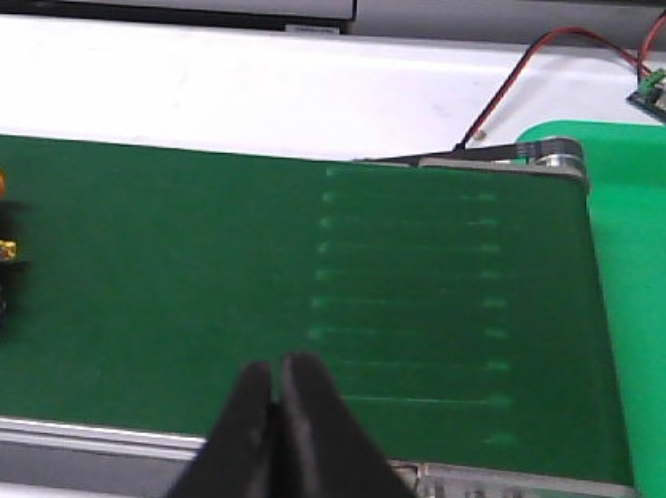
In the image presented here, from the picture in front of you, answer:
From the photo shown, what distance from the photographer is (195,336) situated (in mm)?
322

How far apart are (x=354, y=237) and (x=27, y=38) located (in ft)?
1.035

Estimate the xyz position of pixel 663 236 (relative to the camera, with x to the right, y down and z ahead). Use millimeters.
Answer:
(179, -8, 448)

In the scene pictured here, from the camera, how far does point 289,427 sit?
9.2cm

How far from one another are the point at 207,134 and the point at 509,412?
263 millimetres

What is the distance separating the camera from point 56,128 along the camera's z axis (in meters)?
0.480

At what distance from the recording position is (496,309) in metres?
0.337

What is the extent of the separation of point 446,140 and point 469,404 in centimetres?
22.0

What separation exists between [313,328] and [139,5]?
33.2 centimetres

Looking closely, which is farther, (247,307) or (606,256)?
(606,256)

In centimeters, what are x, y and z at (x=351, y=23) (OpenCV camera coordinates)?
(1.3, -16.1, 55.4)

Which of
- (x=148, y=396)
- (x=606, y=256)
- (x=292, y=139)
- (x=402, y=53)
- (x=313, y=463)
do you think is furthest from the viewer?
(x=402, y=53)

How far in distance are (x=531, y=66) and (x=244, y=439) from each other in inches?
19.33

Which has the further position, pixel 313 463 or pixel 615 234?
pixel 615 234

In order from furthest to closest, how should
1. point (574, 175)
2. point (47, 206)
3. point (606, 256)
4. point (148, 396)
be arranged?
point (606, 256), point (574, 175), point (47, 206), point (148, 396)

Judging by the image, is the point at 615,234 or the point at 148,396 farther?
the point at 615,234

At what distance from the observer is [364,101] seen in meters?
0.507

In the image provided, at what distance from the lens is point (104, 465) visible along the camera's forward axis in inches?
12.44

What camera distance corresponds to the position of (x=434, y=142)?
48.7 cm

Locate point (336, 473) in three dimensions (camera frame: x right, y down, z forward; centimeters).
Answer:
(0.0, 2.3, 8.2)

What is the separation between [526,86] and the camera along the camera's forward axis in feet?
1.715

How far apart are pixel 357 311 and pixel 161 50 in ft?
0.935

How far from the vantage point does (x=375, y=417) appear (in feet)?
1.000
